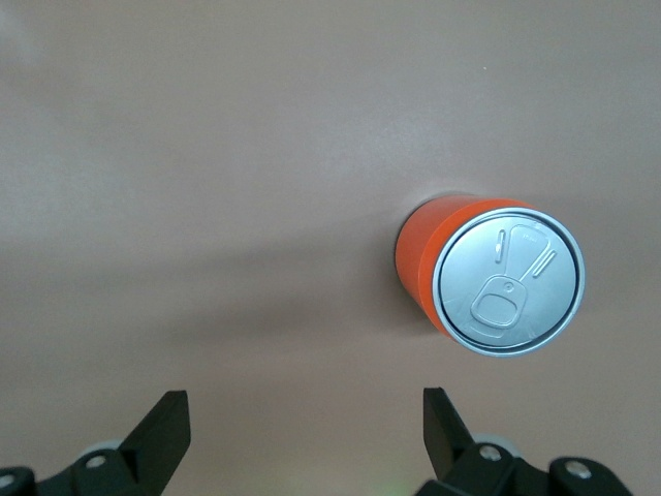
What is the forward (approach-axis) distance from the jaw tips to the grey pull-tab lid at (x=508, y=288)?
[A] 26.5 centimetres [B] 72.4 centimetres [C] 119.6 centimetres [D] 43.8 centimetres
[A]
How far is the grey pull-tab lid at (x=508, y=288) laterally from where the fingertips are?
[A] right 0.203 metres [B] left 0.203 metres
[A]
